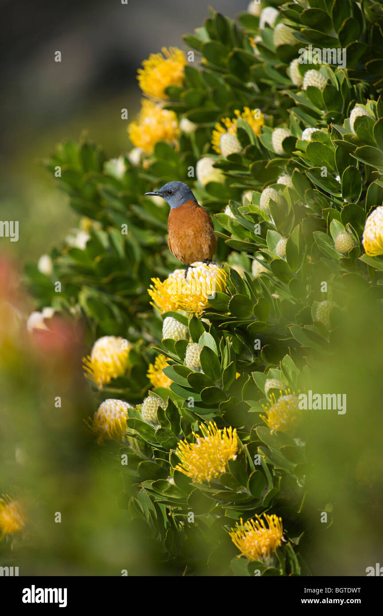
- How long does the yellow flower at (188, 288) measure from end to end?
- approximately 3.3 in
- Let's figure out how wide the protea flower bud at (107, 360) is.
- approximately 2.1 in
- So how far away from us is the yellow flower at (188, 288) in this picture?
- approximately 31.6 in
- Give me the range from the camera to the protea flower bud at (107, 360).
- approximately 39.3 in
